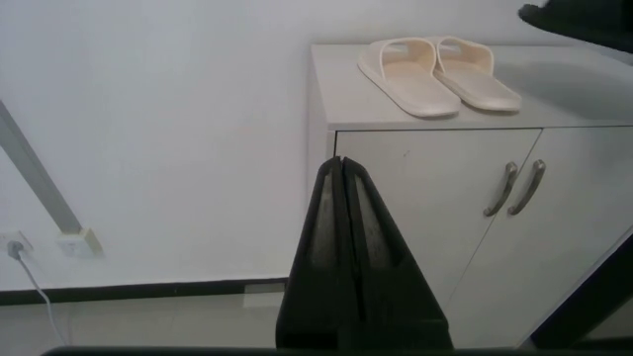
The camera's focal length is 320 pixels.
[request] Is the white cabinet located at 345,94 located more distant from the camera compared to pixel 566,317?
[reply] No.
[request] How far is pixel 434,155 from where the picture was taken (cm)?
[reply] Somewhere near 35.9 cm.
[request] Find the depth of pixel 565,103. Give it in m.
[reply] Roughly 0.381 m.
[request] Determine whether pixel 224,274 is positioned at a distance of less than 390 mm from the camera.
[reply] No.
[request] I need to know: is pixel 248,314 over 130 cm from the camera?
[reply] No.
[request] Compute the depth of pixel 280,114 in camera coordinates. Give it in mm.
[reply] Approximately 607 mm.
